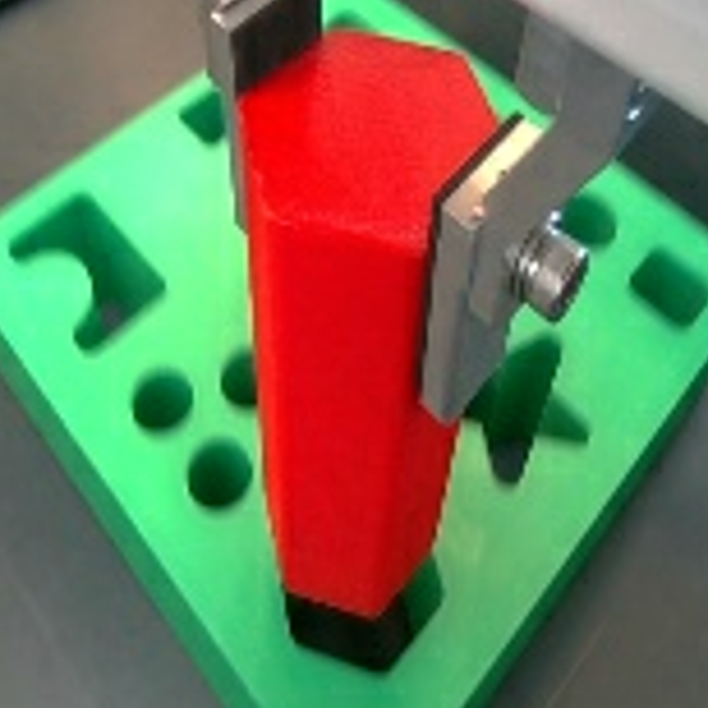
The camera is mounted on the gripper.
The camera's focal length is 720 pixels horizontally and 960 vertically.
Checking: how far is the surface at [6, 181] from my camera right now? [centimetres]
36.8 centimetres
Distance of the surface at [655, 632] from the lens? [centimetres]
26.5 centimetres
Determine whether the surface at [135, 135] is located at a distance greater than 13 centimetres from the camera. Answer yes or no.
yes
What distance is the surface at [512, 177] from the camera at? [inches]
4.4 inches
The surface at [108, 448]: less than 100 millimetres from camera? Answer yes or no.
no
